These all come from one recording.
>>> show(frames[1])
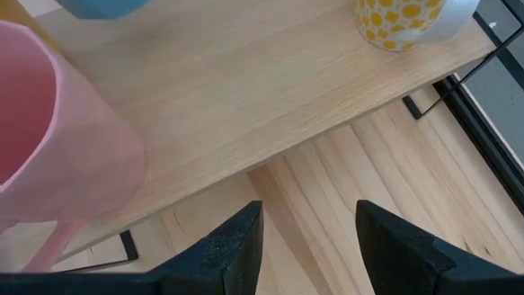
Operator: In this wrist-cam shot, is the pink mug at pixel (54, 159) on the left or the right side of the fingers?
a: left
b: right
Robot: a: left
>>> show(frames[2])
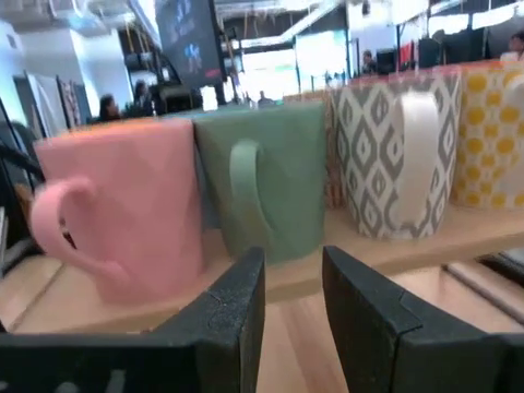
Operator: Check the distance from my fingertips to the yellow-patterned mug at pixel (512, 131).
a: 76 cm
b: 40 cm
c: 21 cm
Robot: c: 21 cm
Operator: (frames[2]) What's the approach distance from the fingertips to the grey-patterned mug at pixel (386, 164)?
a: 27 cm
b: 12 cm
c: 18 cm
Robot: b: 12 cm
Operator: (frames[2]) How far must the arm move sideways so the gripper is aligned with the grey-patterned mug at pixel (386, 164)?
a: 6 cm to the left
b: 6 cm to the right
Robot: b: 6 cm to the right
